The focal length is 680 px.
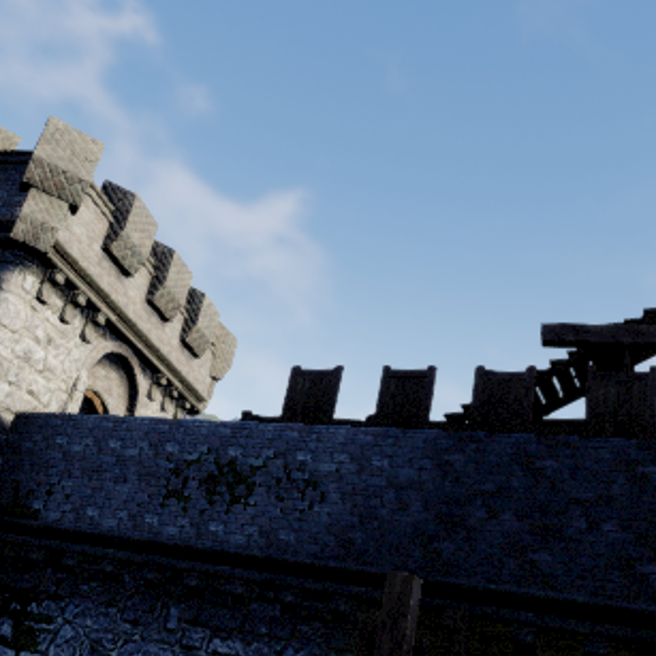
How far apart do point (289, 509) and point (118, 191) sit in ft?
36.3

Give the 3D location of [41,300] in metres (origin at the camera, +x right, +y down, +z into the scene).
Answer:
(-6.86, -0.57, 16.54)

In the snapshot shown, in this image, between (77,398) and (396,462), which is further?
(77,398)

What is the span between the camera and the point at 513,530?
10452 mm

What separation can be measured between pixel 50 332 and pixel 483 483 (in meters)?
11.5

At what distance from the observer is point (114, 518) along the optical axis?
44.0ft

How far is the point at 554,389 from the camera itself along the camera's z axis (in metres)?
13.9

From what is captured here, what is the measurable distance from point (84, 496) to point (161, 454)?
6.35 ft

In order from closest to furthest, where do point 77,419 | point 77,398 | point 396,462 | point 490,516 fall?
point 490,516
point 396,462
point 77,419
point 77,398

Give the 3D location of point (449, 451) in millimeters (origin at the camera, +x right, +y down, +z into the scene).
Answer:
(2080, 2165, 11500)

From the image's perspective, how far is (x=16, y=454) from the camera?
50.3 feet

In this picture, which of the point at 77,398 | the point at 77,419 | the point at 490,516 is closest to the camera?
the point at 490,516

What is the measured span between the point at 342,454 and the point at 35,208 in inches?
373

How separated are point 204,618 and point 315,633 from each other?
226cm

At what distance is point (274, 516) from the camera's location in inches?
477

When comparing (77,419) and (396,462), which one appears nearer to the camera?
(396,462)

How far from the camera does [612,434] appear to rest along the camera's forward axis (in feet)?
38.0

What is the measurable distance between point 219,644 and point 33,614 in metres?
4.51

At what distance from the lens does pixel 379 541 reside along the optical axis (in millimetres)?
11162

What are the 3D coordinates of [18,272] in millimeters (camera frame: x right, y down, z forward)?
(-7220, -1203, 16138)

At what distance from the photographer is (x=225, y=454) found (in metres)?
13.2

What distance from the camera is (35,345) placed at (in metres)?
16.6
